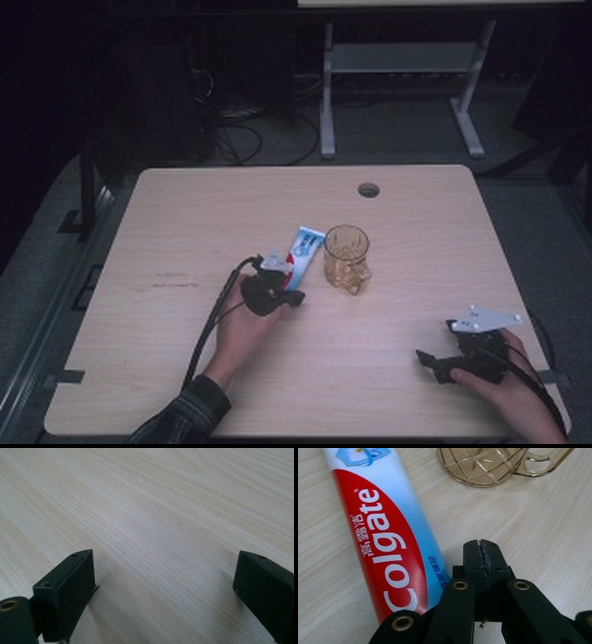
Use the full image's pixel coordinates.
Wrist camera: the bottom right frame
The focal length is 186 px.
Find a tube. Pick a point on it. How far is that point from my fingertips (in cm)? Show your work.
Where the fingertips would meet: at (478, 555), depth ≈ 11.4 cm
Tube: at (382, 532), depth ≈ 9.6 cm
Forward = object depth - fingertip depth = 9.6 - 11.4 = -1.8 cm
Right of the fingertips ≈ -5.2 cm
Down from the fingertips ≈ -1.3 cm
Total distance = √(forward² + right² + down²) = √((-1.8)² + (-5.2)² + (-1.3)²) = 5.7 cm
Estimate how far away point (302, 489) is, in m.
0.128
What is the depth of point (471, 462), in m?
0.135
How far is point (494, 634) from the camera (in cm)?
9.3
